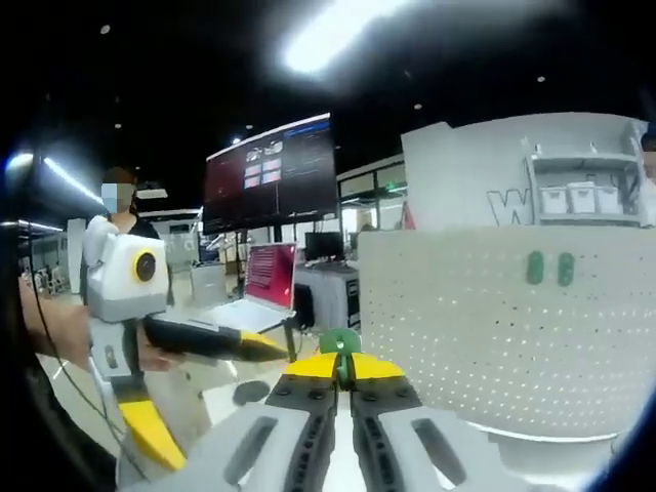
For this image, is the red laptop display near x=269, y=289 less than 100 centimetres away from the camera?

yes

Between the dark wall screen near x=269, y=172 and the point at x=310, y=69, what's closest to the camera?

the dark wall screen near x=269, y=172

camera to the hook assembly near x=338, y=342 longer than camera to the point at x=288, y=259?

no

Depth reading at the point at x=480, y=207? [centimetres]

227.5 centimetres

